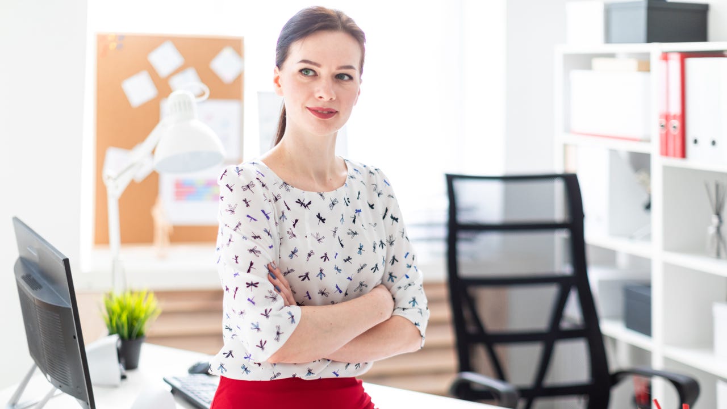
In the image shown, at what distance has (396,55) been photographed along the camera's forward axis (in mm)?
3438

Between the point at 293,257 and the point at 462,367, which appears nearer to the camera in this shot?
the point at 293,257

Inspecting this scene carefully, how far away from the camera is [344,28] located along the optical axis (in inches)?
53.7

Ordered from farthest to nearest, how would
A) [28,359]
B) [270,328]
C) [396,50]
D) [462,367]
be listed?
[396,50] → [28,359] → [462,367] → [270,328]

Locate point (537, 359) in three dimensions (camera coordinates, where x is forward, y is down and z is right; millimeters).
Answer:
(3154, 662, 740)

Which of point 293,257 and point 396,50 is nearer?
point 293,257

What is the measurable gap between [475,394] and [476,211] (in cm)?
66

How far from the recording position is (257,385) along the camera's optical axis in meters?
1.31

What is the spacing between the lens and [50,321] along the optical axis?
1.47 metres

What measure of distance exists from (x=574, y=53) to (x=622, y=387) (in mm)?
1355

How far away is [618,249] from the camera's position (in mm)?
2740

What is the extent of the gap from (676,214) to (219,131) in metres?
1.88

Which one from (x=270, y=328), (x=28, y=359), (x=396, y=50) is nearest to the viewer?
(x=270, y=328)

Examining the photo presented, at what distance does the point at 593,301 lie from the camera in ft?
7.40

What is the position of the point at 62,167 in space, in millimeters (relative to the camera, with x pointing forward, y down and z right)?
(2887, -143, -1174)

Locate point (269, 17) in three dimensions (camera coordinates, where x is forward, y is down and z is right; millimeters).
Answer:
(3268, -827, -415)

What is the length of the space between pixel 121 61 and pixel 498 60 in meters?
1.65

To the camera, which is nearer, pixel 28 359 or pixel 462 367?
pixel 462 367

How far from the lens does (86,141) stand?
294cm

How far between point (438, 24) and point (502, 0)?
0.34 metres

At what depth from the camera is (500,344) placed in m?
2.26

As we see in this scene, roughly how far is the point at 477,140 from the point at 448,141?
0.45 feet

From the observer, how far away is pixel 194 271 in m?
3.03
